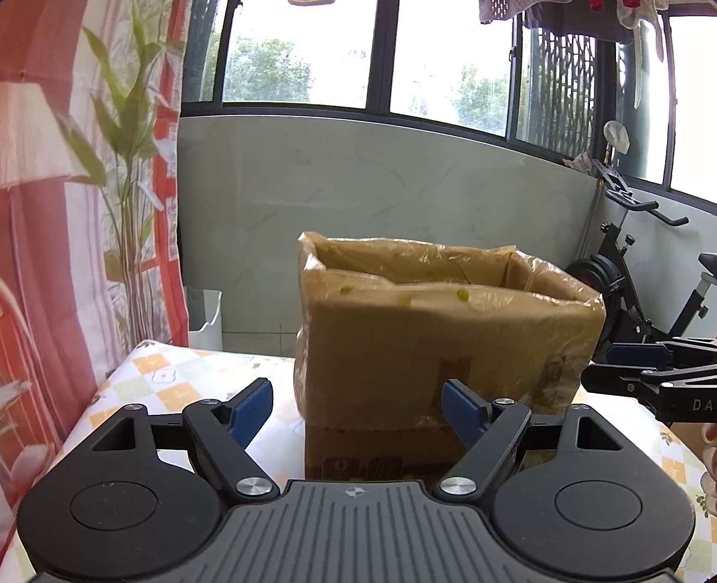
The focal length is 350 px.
Give me the depth of the spot at pixel (x=129, y=342). (Unit: cm)
53.0 centimetres or so.
Give me the depth of the spot at pixel (x=270, y=560). (Unit: cm)
3.9 centimetres or so.
Give me the depth of the spot at pixel (x=400, y=209). (Unit: cm)
147.5 centimetres or so.
Give me the depth of the spot at pixel (x=374, y=458). (Unit: cm)
30.4 centimetres or so.
Give me the depth of the spot at pixel (x=478, y=361). (Unit: cm)
27.1 centimetres or so.
